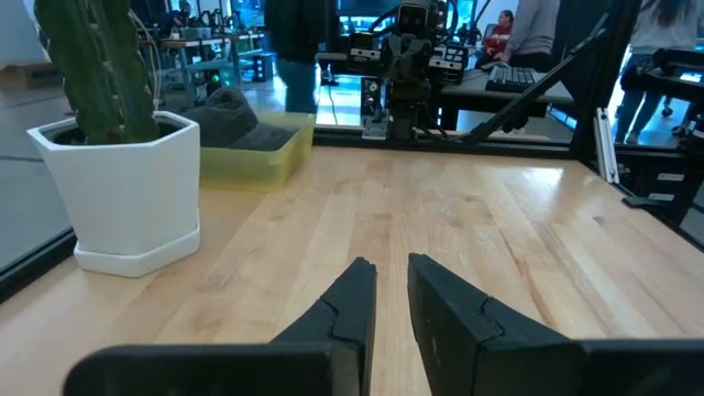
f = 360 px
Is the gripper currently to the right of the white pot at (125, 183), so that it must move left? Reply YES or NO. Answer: YES
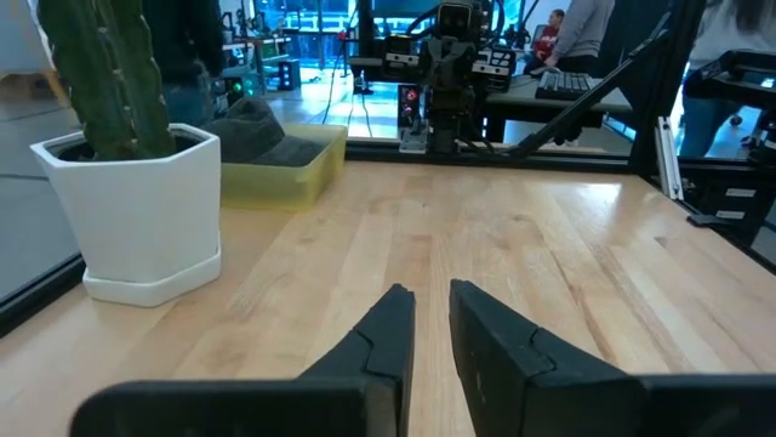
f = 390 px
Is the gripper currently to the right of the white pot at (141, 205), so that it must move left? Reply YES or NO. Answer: YES
